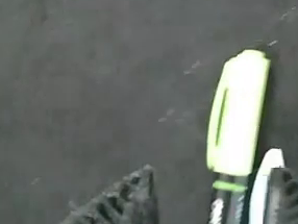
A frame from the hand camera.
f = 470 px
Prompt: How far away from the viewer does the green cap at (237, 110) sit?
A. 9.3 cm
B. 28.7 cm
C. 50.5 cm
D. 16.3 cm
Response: D

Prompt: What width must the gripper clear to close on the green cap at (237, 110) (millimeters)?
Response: 17 mm.

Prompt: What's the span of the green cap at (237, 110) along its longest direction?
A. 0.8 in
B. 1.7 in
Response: B

